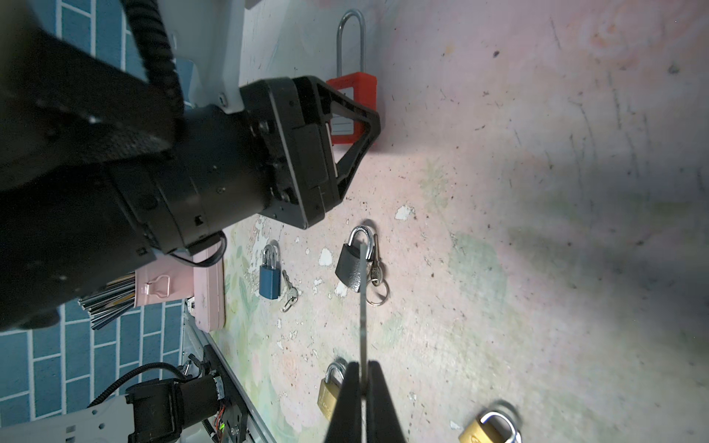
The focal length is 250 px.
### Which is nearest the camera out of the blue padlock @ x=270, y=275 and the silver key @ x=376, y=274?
The silver key

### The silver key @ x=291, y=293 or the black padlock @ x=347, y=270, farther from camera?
The silver key

